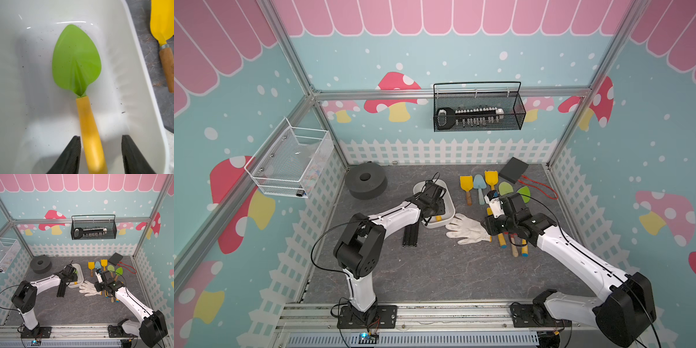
**Which way is the white storage box at (123, 74), left or right of the gripper jaws?
a. left b. right**
b

**Distance between end-effector fingertips and the green shovel at (77, 58)?
a. 0.192 m b. 0.098 m**
b

**In the direction the gripper is pointing, how far off is the white storage box at (123, 74)?
a. 0.008 m b. 0.080 m c. 0.017 m d. 0.037 m**
b

